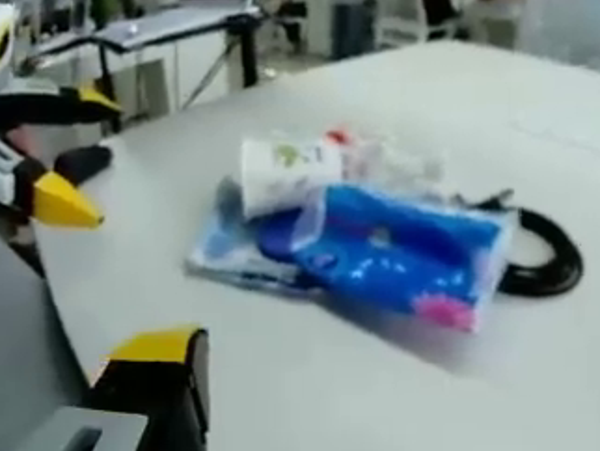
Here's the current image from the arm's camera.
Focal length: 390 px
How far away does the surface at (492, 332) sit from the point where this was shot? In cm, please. 22.6
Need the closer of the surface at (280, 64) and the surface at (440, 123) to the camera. surface at (440, 123)
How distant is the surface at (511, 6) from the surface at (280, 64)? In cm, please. 260.3
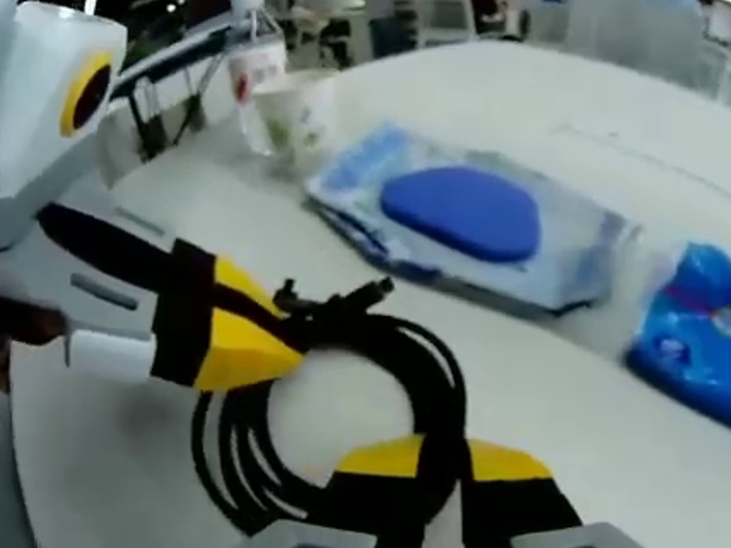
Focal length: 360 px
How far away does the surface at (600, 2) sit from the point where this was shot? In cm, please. 69.8
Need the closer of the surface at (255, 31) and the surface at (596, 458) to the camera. surface at (596, 458)
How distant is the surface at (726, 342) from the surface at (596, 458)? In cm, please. 9.3
